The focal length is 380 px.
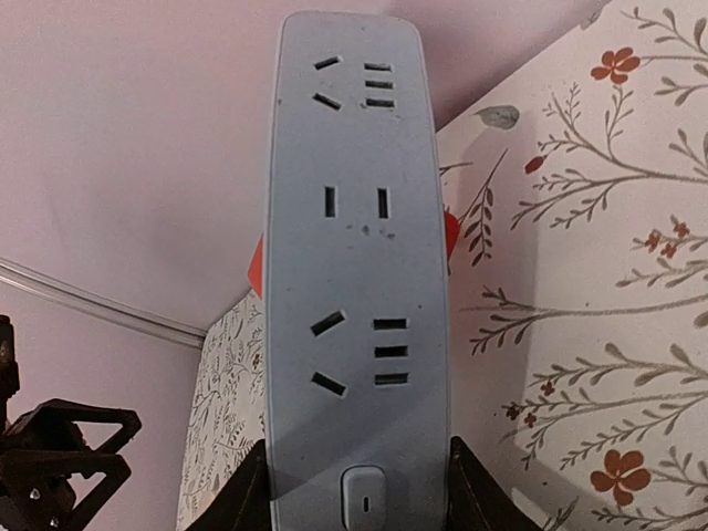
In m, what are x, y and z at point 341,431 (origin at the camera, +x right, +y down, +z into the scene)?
(-0.003, 0.037, 0.077)

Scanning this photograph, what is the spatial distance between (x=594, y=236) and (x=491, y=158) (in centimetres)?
6.1

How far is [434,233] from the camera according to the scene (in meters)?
0.088

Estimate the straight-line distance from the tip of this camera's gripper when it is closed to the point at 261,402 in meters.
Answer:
0.195

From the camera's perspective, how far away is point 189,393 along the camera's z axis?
565 mm

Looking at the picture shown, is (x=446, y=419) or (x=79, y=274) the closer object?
(x=446, y=419)

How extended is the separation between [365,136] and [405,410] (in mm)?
66

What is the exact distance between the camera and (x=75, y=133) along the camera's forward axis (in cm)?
20.2

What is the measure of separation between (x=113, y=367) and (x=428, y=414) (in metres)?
0.605

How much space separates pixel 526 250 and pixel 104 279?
51.2cm

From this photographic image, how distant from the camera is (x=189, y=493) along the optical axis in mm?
392

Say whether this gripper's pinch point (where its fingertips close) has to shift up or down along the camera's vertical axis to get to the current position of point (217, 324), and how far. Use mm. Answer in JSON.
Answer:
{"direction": "down", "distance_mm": 35}

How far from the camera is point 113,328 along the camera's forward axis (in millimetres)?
530

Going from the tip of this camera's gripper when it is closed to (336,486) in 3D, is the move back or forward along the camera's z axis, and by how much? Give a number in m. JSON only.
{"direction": "back", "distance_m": 0.018}

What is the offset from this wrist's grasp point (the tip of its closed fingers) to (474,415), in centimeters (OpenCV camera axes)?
(3.7, -0.4, 1.7)

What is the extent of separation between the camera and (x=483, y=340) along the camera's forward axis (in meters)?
0.118

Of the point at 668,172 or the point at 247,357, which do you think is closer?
the point at 668,172

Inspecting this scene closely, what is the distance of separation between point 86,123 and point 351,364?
9.46 inches

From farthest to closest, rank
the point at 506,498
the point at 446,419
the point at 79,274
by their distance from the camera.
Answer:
the point at 79,274, the point at 446,419, the point at 506,498

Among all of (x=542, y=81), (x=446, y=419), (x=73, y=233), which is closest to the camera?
(x=446, y=419)

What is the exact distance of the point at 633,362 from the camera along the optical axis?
0.073m

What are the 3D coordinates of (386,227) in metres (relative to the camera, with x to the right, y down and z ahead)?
(0.007, -0.008, 0.087)

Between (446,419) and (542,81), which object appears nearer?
(446,419)

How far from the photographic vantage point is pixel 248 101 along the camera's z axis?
0.600 ft

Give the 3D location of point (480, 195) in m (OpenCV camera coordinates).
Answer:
(0.049, -0.027, 0.142)

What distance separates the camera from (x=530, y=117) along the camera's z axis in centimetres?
12.8
